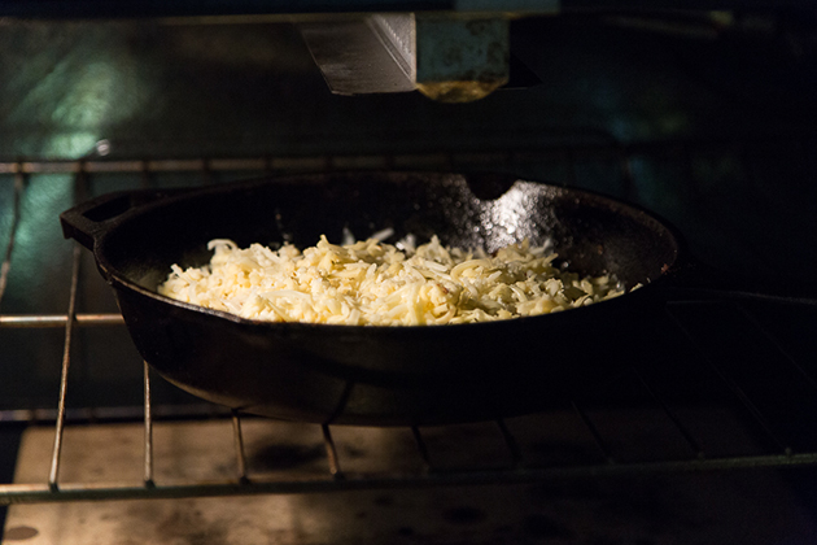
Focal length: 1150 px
How much distance lies between the spot at (627, 31) and the skillet handle at (106, 213), point to point?
39.1 centimetres
Please determine how far apart the shredded cheese at (384, 283) and the cast iron skillet at (378, 354) are.
10.9 centimetres
please estimate depth for the cast iron skillet at (378, 354)
48.9 centimetres
Which one's further back, the shredded cheese at (384, 283) or the spot at (627, 31)?
the spot at (627, 31)
Compared with the spot at (330, 116), is the skillet handle at (106, 213) closer to the camera?
yep
What's the depth of the spot at (279, 391) in this frame?
51.0 centimetres
At what distance from the camera does the spot at (534, 382) appear?
51.3 centimetres
what is distance between the spot at (279, 391) and the spot at (534, 382)
11.4 centimetres
